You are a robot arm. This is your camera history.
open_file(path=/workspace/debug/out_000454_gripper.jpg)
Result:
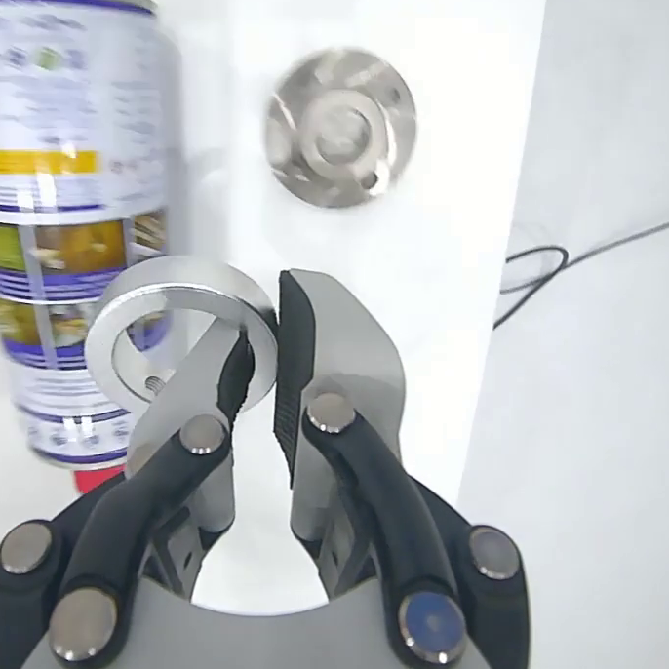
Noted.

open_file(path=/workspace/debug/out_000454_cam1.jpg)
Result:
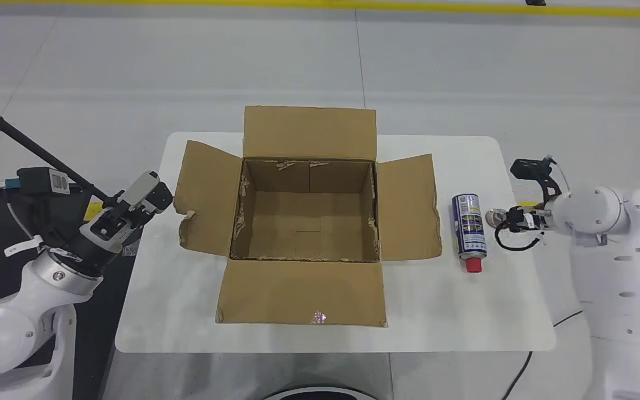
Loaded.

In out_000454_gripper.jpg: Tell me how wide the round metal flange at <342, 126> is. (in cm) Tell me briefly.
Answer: roughly 5.6 cm
